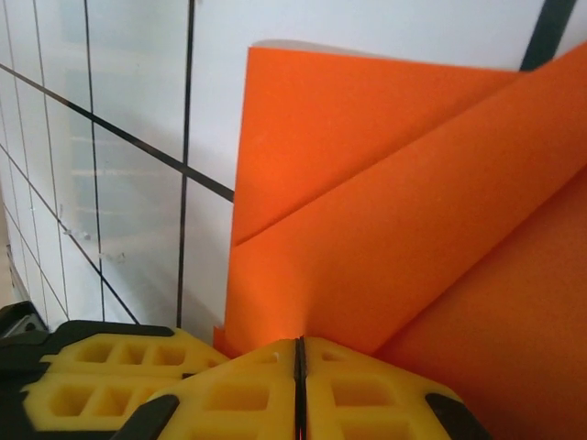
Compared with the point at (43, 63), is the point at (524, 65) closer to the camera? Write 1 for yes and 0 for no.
1
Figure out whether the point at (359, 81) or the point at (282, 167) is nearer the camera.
The point at (359, 81)
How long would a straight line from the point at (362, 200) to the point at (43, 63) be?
About 27.2 cm
